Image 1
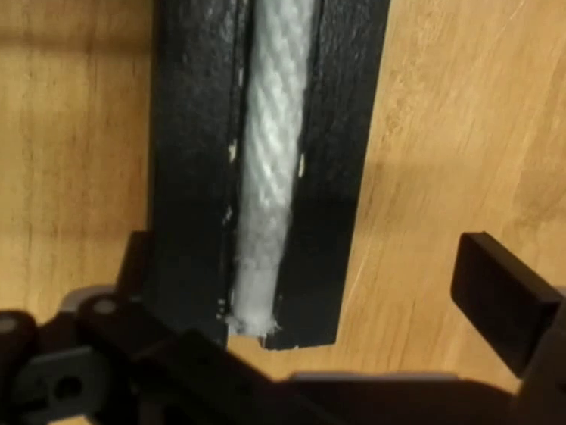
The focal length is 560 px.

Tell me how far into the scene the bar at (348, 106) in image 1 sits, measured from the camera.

17.4 centimetres

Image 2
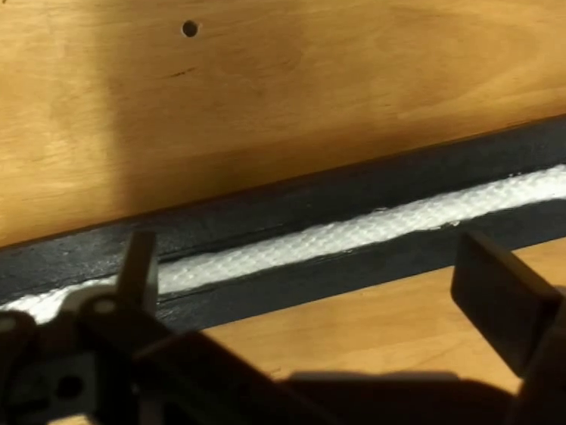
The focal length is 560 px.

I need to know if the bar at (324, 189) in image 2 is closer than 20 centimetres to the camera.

no

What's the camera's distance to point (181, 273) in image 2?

29.0 centimetres

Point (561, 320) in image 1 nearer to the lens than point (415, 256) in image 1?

yes

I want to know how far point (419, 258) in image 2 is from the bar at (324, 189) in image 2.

6.8 centimetres

